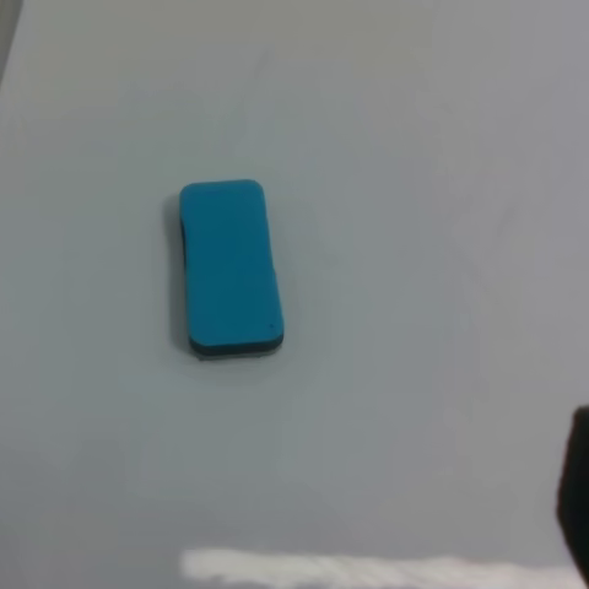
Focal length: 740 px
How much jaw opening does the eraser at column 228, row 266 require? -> About 4.3 cm.
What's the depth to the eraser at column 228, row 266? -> It's roughly 35.8 cm from the lens.
